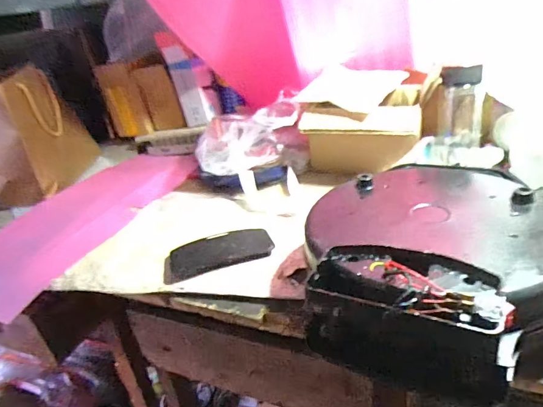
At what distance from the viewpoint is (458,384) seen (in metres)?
0.45

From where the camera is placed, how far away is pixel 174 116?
44.52 inches

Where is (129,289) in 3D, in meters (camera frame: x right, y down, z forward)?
(-0.208, 0.126, 0.562)

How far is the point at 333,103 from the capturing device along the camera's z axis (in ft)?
2.45

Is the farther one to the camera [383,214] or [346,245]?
[383,214]

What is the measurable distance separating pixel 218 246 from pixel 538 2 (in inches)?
30.16

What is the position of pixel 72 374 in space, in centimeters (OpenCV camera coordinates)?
(-60.6, 52.0, 116.8)

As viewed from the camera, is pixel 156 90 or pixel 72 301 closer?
pixel 72 301

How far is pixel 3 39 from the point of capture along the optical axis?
1125mm

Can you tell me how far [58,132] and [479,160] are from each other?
965 millimetres

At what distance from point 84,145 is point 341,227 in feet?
2.93

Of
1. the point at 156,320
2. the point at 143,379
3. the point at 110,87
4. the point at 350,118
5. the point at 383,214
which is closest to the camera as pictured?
the point at 383,214

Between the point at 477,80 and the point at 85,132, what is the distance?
3.207ft

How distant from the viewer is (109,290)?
0.57m

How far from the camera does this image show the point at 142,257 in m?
0.64

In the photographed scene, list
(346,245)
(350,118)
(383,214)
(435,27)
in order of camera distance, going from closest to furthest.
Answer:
(346,245), (383,214), (350,118), (435,27)

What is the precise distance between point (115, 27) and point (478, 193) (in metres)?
1.08

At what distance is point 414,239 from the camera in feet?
1.42

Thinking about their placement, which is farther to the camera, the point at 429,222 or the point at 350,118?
the point at 350,118

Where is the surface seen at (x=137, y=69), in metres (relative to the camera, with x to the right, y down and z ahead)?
(-0.362, -0.363, 1.039)

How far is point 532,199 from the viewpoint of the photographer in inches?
18.38

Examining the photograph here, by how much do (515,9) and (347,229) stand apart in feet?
2.13

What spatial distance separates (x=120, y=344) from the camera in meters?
0.84
